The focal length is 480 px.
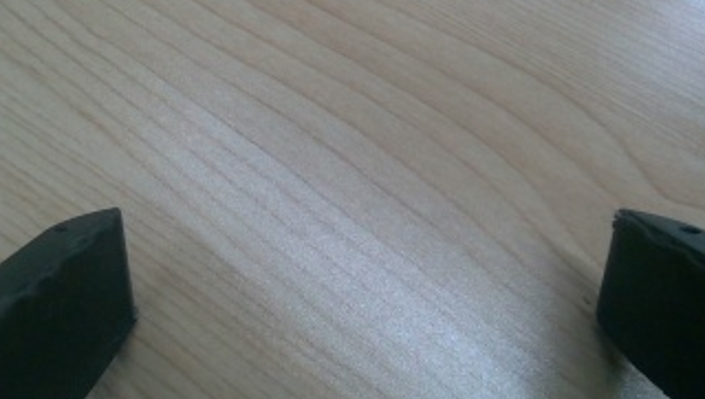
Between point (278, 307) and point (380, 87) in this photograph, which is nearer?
point (278, 307)

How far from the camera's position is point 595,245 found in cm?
10.7

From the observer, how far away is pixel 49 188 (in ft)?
0.345

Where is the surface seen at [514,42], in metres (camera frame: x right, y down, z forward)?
(0.043, -0.042, 0.131)

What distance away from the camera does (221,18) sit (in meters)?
0.130

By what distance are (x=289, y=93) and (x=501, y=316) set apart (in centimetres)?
7.1

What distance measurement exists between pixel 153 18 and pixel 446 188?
0.092m

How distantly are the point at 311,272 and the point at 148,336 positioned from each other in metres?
0.035

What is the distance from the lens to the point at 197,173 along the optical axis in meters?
0.109

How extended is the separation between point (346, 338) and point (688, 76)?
11.1 centimetres

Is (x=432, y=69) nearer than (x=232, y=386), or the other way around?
(x=232, y=386)

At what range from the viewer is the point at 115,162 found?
109mm

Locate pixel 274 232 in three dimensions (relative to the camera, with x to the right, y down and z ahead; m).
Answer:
(-0.017, 0.007, 0.104)

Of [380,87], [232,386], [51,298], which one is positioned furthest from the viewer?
[380,87]

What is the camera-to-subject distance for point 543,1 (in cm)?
13.9

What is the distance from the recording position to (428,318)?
0.098 metres

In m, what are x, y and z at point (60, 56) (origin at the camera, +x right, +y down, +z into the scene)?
(-0.077, -0.038, 0.121)

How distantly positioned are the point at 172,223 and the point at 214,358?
0.031m

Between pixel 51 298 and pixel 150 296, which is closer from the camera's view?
pixel 51 298

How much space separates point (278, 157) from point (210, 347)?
0.045 metres

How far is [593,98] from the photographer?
0.124 m

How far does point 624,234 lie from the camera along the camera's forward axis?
0.261ft

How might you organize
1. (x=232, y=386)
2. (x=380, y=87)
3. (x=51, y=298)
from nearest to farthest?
(x=51, y=298) → (x=232, y=386) → (x=380, y=87)
